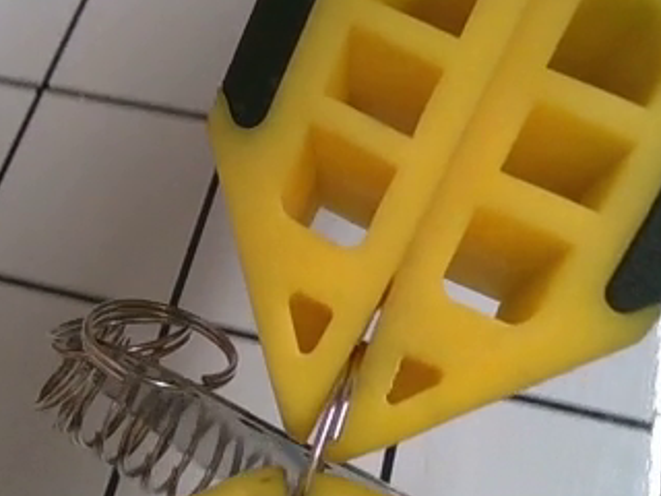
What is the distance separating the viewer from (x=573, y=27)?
8.5 cm

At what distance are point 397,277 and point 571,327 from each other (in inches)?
0.71

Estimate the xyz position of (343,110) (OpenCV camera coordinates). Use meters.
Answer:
(0.001, -0.014, 0.085)

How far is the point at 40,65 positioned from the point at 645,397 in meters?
0.31

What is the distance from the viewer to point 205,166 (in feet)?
1.22

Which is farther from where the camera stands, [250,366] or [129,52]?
[129,52]

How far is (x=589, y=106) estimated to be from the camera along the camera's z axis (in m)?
0.08

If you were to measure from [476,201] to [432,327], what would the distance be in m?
0.01

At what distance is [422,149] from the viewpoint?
8.4cm

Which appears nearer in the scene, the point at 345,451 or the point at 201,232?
the point at 345,451

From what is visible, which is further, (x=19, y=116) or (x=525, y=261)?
(x=19, y=116)

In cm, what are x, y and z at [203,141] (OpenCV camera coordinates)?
(-5.9, -5.0, 37.7)

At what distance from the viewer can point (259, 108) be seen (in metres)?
0.09

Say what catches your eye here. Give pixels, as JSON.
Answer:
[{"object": "coil", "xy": [135, 393]}]

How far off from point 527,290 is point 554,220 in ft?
0.04

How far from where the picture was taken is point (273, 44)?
0.09m

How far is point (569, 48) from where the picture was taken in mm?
89

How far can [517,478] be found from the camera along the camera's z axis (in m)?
0.31
